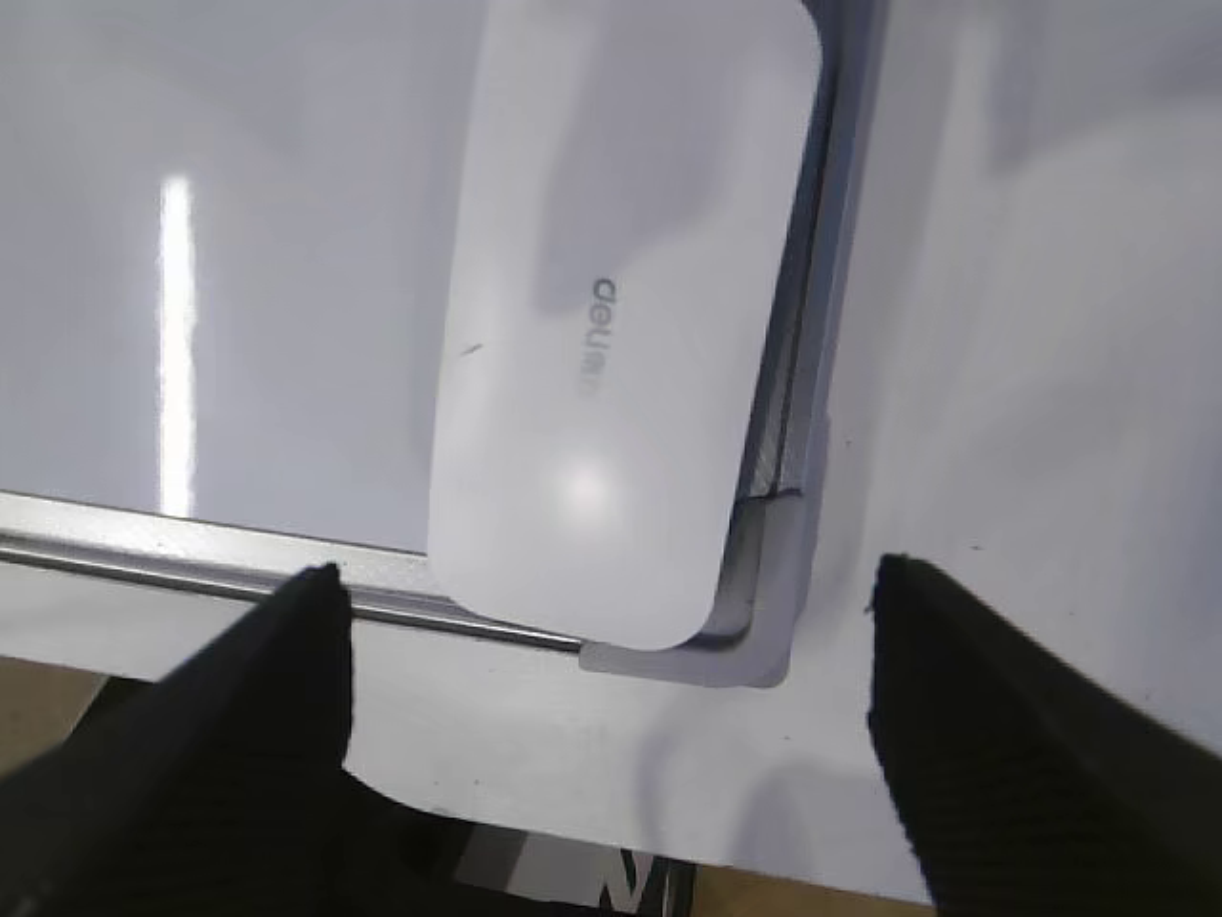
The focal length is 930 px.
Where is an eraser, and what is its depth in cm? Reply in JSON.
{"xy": [621, 314], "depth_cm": 17.3}
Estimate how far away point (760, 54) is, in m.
0.17
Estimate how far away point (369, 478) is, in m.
0.23
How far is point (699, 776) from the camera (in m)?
0.24
